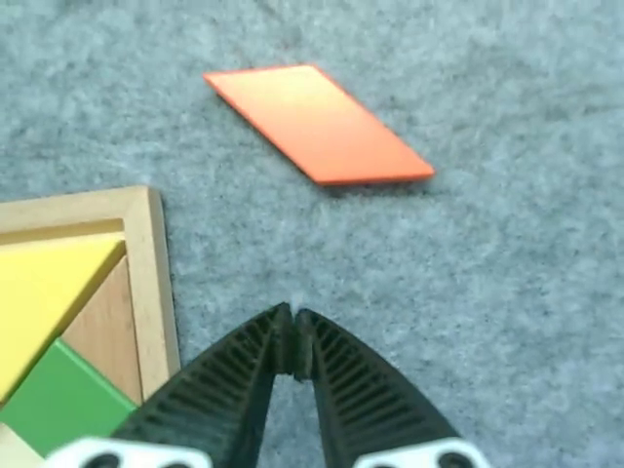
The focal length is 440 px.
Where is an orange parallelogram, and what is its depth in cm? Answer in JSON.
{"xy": [317, 123], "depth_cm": 13.1}
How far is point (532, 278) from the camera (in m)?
0.134
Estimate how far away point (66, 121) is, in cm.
14.9
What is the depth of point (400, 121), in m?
0.137
